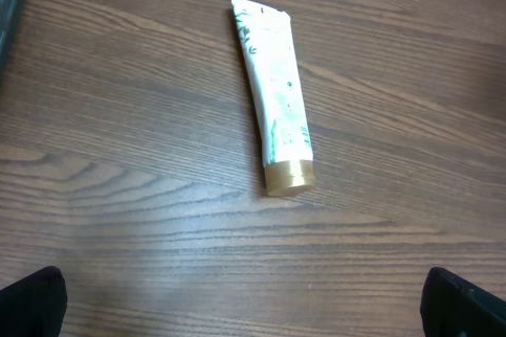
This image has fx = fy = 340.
What's the planar correction from the current tool axis to the tube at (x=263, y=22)?
right: 2.6 centimeters; up: 5.1 centimeters
How far forward until the jaws are level with the tube?
around 31.5 centimeters
